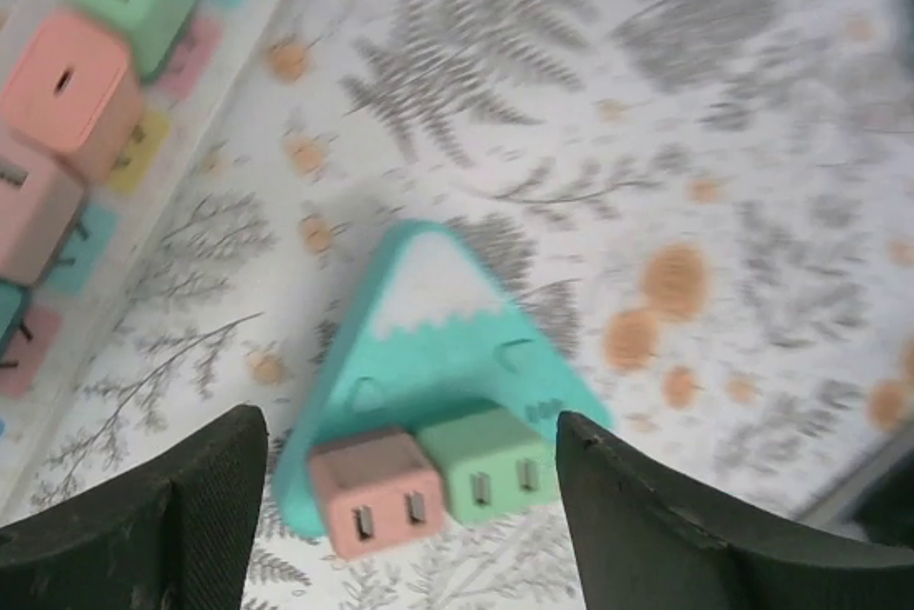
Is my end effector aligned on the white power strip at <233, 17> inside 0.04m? no
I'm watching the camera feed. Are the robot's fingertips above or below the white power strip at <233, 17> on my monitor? below
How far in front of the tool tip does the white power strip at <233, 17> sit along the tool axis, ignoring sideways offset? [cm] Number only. 18
